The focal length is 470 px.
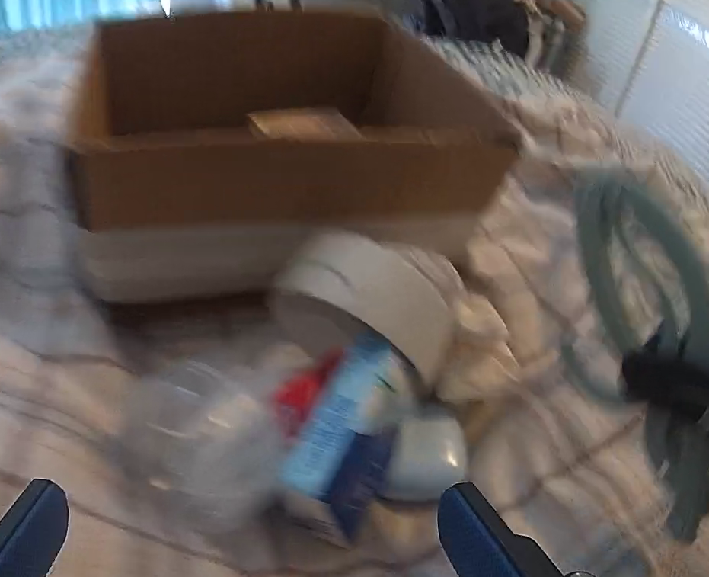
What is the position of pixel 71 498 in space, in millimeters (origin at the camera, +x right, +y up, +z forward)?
(-86, -64, 115)

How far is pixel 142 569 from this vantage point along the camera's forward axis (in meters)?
0.11

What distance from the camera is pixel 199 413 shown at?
152 millimetres

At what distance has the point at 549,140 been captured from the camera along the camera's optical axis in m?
0.46

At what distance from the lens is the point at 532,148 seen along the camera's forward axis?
1.325ft

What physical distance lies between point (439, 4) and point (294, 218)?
1.46m

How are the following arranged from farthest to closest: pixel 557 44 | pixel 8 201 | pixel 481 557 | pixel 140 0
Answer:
pixel 557 44, pixel 140 0, pixel 8 201, pixel 481 557

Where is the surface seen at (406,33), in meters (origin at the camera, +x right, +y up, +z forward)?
(0.047, 0.188, 0.311)

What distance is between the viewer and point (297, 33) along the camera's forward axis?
1.038 ft

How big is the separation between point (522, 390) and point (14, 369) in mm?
240

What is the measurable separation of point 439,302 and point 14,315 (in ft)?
0.64

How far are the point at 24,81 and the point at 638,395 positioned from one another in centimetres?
48.9

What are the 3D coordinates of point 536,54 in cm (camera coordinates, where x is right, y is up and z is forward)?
(107.7, 131.4, 226.4)

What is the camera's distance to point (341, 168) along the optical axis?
0.653 ft

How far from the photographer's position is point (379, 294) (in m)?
0.17

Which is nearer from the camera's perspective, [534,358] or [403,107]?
[534,358]

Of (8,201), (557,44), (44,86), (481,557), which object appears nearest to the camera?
(481,557)

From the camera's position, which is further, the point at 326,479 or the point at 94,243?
the point at 94,243

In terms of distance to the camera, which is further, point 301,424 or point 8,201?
point 8,201

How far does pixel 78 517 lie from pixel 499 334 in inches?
7.39

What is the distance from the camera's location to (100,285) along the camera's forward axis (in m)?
0.20

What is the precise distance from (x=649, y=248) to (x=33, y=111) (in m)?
0.39

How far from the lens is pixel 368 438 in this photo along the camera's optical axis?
150mm
